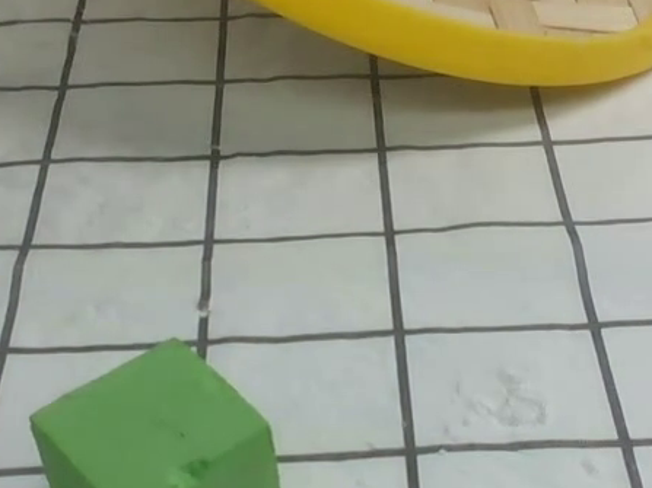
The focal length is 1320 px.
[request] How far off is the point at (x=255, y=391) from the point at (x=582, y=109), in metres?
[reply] 0.145
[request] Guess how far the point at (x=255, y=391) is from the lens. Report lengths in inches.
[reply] 12.1
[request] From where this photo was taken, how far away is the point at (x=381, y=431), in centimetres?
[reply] 29.6
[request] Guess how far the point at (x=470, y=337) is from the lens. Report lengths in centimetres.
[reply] 31.9
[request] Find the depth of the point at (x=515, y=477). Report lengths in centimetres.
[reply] 28.4
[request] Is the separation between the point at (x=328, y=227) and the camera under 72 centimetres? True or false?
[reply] True.
